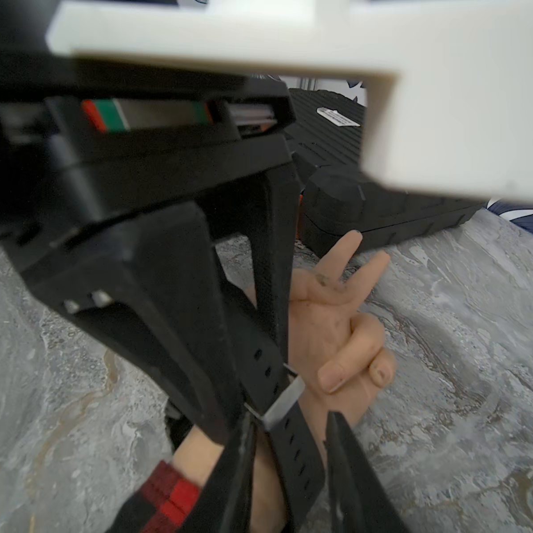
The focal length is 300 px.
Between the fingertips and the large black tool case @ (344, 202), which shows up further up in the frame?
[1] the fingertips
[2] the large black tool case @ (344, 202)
[2]
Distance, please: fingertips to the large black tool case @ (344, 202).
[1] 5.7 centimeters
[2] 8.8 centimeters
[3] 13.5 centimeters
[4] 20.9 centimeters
[4]
